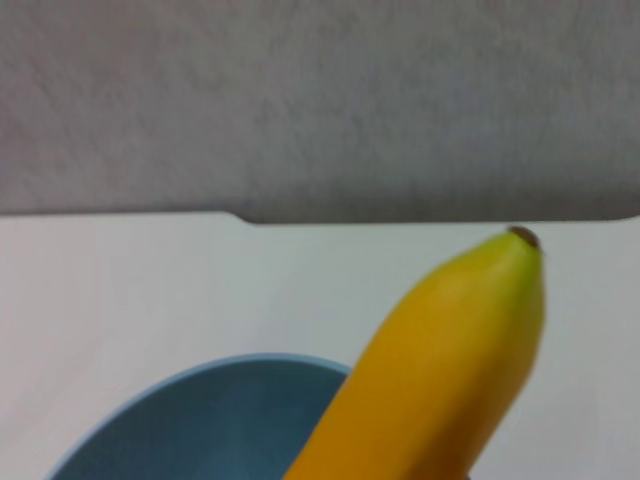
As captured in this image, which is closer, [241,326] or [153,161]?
[241,326]

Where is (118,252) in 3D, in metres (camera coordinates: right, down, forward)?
(-0.205, 0.011, 0.600)

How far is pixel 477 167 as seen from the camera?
50.8 cm

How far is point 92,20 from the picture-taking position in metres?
0.538

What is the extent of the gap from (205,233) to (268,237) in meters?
0.073

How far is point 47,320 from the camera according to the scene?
1.743 feet

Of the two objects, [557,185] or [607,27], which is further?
[557,185]

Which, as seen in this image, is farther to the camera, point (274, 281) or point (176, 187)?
point (176, 187)

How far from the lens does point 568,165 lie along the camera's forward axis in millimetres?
484

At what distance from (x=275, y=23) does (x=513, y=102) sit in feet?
0.644

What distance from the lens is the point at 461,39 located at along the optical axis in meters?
0.447

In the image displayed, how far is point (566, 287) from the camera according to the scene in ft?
1.349

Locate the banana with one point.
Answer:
[440, 371]

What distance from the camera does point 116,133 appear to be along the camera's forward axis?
61.5cm

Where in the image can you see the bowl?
(201, 421)

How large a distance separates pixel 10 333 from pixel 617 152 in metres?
0.519

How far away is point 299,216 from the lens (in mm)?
604

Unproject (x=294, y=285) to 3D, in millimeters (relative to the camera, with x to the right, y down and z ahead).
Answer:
(-26, 36, 486)

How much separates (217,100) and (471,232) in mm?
254
